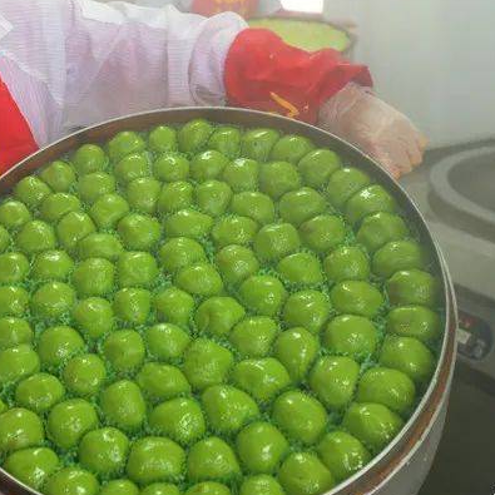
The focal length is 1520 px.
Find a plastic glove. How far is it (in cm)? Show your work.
Pixel: (374, 128)
Endpoints: (330, 98), (421, 162)
Apparent size = sqrt((421 - 330)^2 + (162 - 98)^2) = 111 px
Actual size ≈ 14.6 cm
Distance from the camera = focal length * actual size / apparent size = 1520 * 14.6 / 111 = 199.9 cm
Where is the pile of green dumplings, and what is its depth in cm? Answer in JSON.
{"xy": [188, 326], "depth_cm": 182.7}
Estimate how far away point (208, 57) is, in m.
2.032
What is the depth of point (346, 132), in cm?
199.3
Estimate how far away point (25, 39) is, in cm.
198.6
